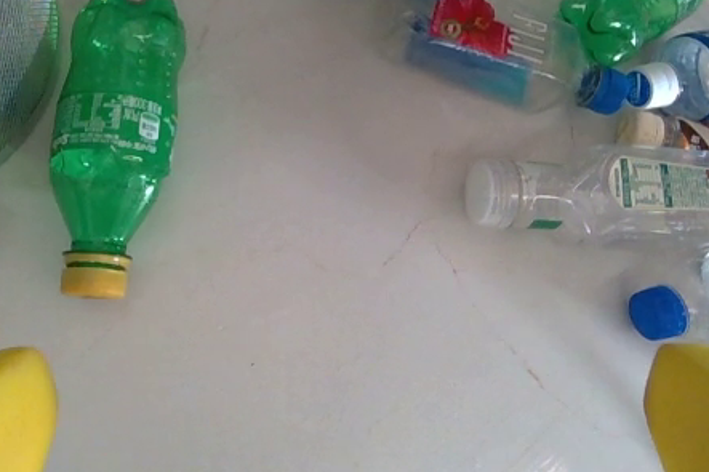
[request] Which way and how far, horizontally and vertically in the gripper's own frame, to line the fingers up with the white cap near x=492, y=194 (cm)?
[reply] The alignment correction needed for the white cap near x=492, y=194 in the tool frame is 8.4 centimetres right and 10.9 centimetres down.
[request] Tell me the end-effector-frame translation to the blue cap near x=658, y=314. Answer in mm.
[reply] Using the gripper's own axes, the move from the fingertips to the blue cap near x=658, y=314 is 186 millimetres right, 178 millimetres down and 221 millimetres forward.
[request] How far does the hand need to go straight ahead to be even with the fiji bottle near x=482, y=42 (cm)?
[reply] The fiji bottle near x=482, y=42 is 30.3 centimetres ahead.
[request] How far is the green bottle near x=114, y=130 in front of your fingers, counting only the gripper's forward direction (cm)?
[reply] Roughly 20.2 centimetres ahead of the tips.
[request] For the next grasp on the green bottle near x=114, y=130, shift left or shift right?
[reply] Left, no doubt.
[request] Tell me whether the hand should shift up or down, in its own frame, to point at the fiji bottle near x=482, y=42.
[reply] In the gripper's own frame, pointing straight at the fiji bottle near x=482, y=42 requires the gripper to move down.
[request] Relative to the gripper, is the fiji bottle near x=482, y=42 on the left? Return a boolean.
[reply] False
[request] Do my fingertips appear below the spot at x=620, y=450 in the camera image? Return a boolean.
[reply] False.
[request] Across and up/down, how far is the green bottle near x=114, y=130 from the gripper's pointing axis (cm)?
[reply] To line the gripper up with the green bottle near x=114, y=130 in its own frame, it should move 11.0 centimetres left and 5.1 centimetres down.
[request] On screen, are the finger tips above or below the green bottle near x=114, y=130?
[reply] In the photo, the finger tips are below the green bottle near x=114, y=130.
